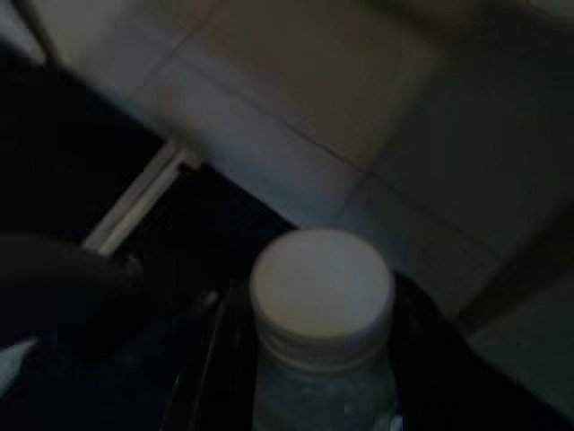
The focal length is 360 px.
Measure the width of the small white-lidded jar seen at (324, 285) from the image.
Roughly 29 mm
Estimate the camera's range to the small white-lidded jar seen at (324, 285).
Roughly 76 mm
